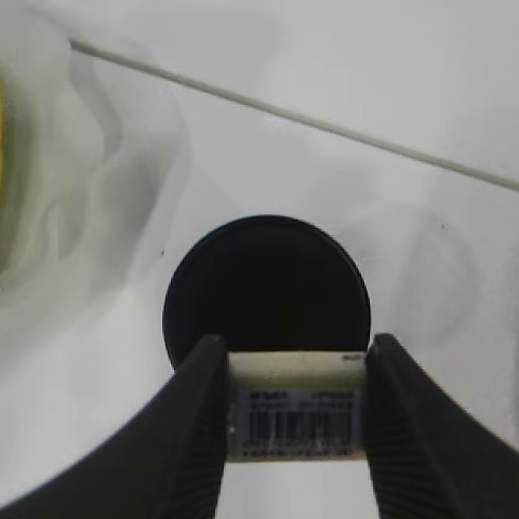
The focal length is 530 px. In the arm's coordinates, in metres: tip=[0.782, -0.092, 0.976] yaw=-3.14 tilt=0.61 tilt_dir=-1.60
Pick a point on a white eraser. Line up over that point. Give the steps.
White eraser: at (298, 424)
Spot straight below the gripper: (294, 350)
Gap right in the picture ≈ 0.001 m
Gap up in the picture ≈ -0.015 m
Picture right, in the arm's axes = (cos(yaw), sin(yaw)) = (cos(-3.14), sin(-3.14)) = (-1.000, -0.002)
Picture up, in the arm's axes = (-sin(yaw), cos(yaw)) = (0.002, -1.000)
Move = gap right × picture right + gap up × picture up = 0.001 × (-1.000, -0.002) + (-0.015) × (0.002, -1.000) = (-0.001, 0.015) m
New position = tip + move = (0.782, -0.092) + (-0.001, 0.015) = (0.781, -0.077) m
Length of the move = √((-0.001)² + 0.015²) = 0.015 m
Lined up before moving (within 0.02 m)? 0.015 < 0.02, so yes
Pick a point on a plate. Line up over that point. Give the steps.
Plate: at (91, 162)
Spot straight below the gripper: (294, 350)
Gap right in the picture ≈ -0.108 m
Gap up in the picture ≈ 0.101 m
Picture right, in the arm's axes = (cos(yaw), sin(yaw)) = (cos(-3.14), sin(-3.14)) = (-1.000, -0.002)
Picture up, in the arm's axes = (-sin(yaw), cos(yaw)) = (0.002, -1.000)
Move = gap right × picture right + gap up × picture up = -0.108 × (-1.000, -0.002) + 0.101 × (0.002, -1.000) = (0.108, -0.101) m
New position = tip + move = (0.782, -0.092) + (0.108, -0.101) = (0.890, -0.193) m
Length of the move = √(0.108² + (-0.101)²) = 0.148 m
Lined up before moving (within 0.02 m)? 0.148 ≥ 0.02, so no
